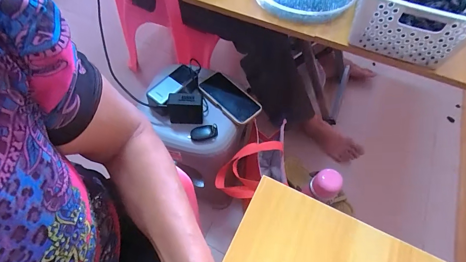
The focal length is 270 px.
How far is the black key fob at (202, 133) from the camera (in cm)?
64.3
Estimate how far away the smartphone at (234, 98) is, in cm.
69.2
